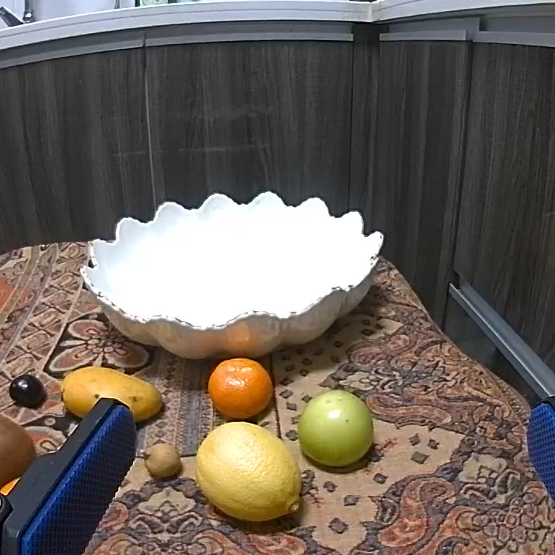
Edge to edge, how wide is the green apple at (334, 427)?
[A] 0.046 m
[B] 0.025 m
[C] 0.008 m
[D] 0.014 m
A
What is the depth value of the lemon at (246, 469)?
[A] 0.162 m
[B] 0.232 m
B
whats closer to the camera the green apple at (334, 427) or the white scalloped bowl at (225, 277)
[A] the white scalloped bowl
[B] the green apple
B
